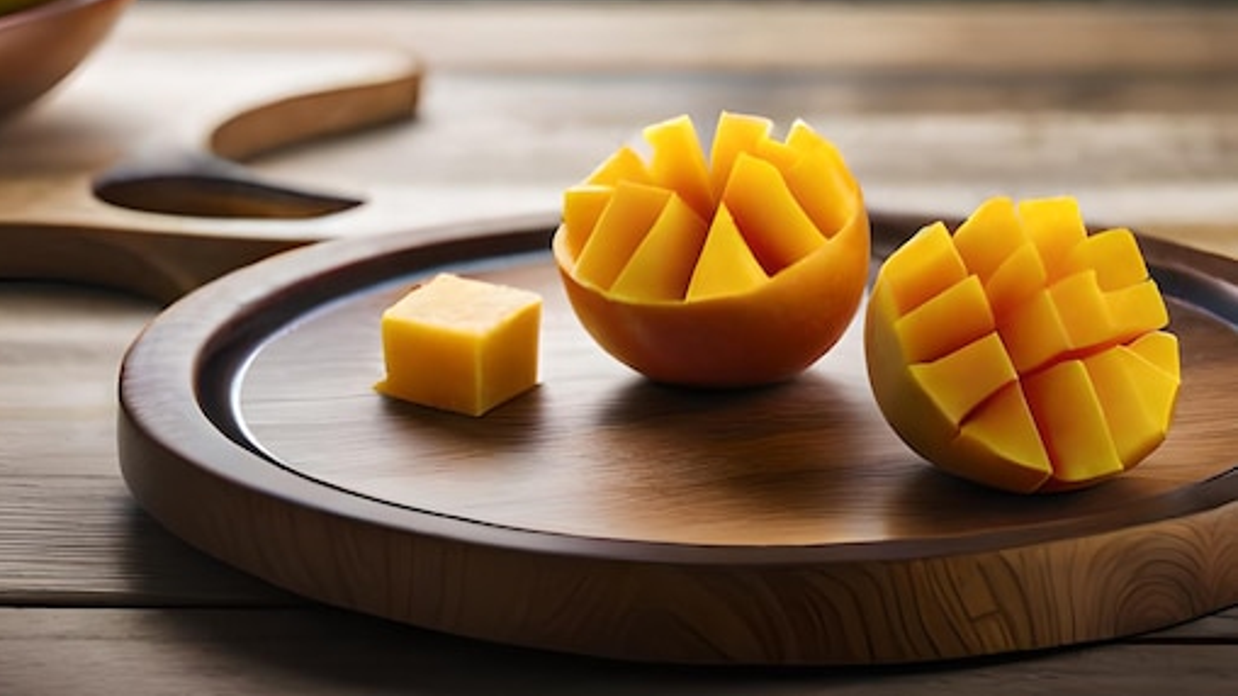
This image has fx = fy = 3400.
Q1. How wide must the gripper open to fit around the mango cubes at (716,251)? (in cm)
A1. About 8.1 cm across.

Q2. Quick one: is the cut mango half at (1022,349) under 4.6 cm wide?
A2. No

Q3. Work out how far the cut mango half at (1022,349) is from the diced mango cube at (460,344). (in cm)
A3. About 15.1 cm, straight-line.

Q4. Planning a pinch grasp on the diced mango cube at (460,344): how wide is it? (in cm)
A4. My estimate is 3.7 cm.

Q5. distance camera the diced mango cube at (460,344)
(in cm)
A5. Maybe 87.8 cm.

